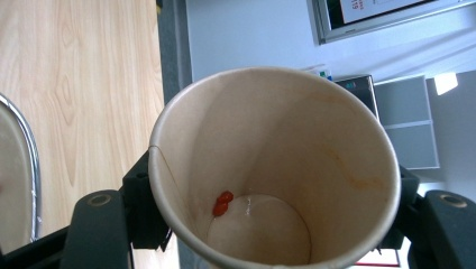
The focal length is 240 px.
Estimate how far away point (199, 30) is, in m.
1.615
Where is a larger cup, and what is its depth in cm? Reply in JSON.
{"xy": [265, 135], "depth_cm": 12.4}
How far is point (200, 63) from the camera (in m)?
1.615
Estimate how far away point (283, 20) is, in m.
1.405
